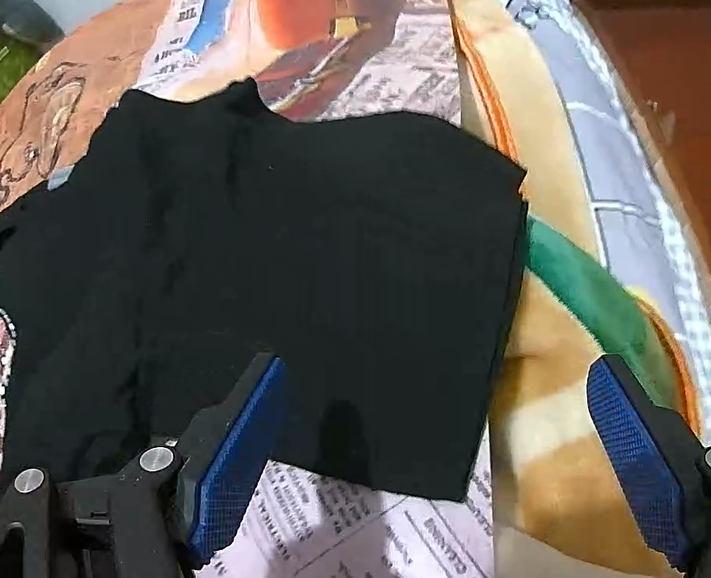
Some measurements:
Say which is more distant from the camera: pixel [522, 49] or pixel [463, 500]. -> pixel [522, 49]
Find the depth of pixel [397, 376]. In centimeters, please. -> 14.9 cm
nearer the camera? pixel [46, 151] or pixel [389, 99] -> pixel [389, 99]
